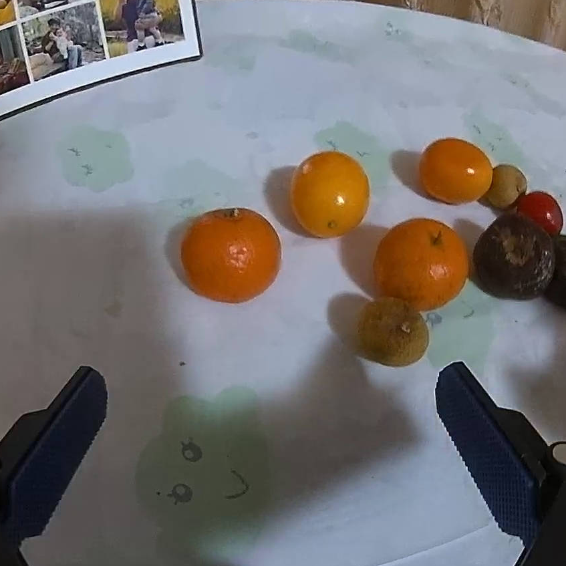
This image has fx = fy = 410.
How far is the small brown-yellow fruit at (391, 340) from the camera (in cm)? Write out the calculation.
Physical size ~ 2.5 cm
Edge pixels: (387, 366), (398, 298)
Size in pixels = sqrt((398 - 387)**2 + (366 - 298)**2) = 69 px
Distance = focal length * physical size / size in pixels = 410 * 2.5 / 69 = 14.9 cm
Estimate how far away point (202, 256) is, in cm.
14.9
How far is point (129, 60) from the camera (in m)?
0.30
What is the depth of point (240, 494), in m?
0.12
